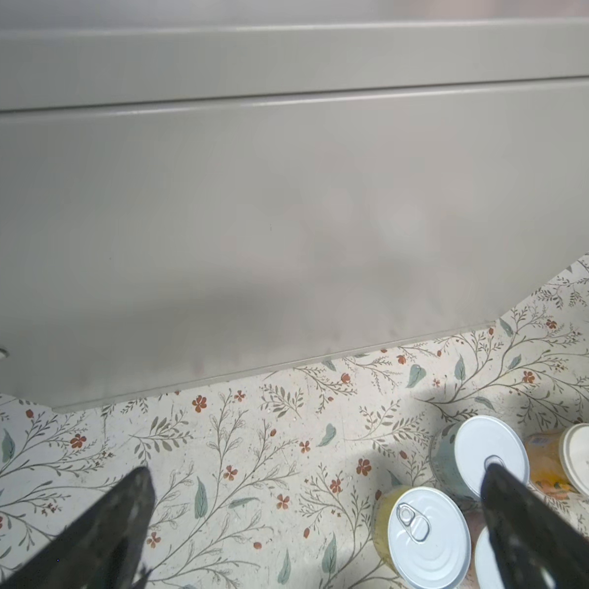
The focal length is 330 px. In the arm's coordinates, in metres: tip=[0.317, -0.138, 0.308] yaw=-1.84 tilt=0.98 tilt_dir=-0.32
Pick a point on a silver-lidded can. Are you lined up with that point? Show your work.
Silver-lidded can: pixel (480, 442)
Going straight down, the gripper lands at: (292, 492)
Offset right in the image ≈ 0.186 m
Offset up in the image ≈ 0.037 m
Image right, in the arm's axes = (cos(yaw), sin(yaw)) = (cos(-1.84), sin(-1.84)) = (-0.266, -0.964)
Image up, in the arm's axes = (-sin(yaw), cos(yaw)) = (0.964, -0.266)
Move = offset right × image right + offset up × image up = 0.186 × (-0.266, -0.964) + 0.037 × (0.964, -0.266) = (-0.014, -0.189) m
New position = tip + move = (0.317, -0.138) + (-0.014, -0.189) = (0.303, -0.327) m
Length of the move = √((-0.014)² + (-0.189)²) = 0.190 m
Lined up (within 0.02 m)? 0.190 ≥ 0.02, so no
